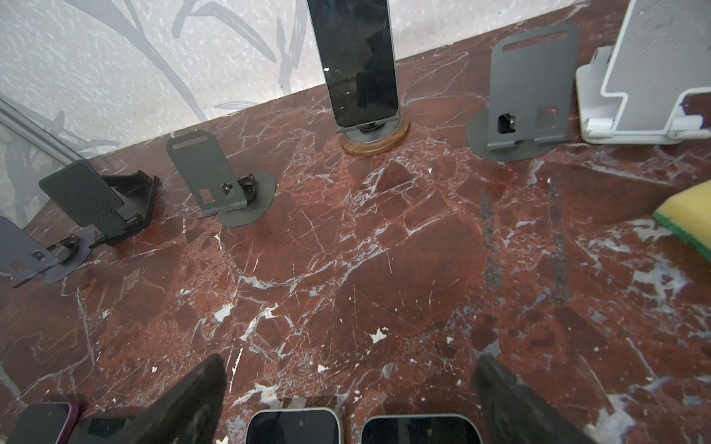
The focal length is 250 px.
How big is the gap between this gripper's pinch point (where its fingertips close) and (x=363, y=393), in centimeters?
10.7

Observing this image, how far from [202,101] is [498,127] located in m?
0.548

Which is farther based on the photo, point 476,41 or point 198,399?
point 476,41

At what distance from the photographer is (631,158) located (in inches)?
8.26

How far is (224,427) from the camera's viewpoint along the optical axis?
7.67 inches

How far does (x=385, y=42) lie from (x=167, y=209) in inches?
14.38

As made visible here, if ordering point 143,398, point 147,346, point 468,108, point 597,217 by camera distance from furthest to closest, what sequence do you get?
point 468,108 > point 147,346 > point 143,398 > point 597,217

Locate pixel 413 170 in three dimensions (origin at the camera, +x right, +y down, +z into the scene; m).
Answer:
(0.074, -0.055, 0.274)

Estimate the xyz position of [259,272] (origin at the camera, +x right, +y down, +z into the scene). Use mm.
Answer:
(-91, 48, 264)

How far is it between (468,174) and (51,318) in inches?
21.19

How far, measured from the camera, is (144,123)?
1.847 feet

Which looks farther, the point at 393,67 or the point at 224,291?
the point at 224,291

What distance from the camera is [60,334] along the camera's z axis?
1.001 ft

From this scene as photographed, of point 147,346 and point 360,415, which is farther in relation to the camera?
point 147,346

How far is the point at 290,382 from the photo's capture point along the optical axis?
19.7 cm

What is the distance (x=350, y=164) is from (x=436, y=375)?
0.223m

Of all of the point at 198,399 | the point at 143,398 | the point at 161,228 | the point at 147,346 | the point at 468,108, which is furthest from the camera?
the point at 161,228

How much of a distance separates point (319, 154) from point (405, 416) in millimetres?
281

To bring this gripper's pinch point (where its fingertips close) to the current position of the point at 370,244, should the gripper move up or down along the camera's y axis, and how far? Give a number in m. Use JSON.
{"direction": "up", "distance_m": 0.032}

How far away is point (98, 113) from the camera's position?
54.7 cm

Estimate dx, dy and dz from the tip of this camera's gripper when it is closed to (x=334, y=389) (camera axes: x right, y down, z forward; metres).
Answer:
(-0.008, 0.064, 0.092)

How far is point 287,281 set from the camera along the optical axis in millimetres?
248

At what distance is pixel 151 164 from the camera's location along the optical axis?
477 millimetres

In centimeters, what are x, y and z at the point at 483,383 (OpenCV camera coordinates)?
(4.8, 5.3, 8.8)

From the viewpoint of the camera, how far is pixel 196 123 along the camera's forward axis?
557 millimetres

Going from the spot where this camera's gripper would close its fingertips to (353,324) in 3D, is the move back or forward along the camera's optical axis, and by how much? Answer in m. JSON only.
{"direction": "forward", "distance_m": 0.112}

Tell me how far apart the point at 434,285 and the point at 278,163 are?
259mm
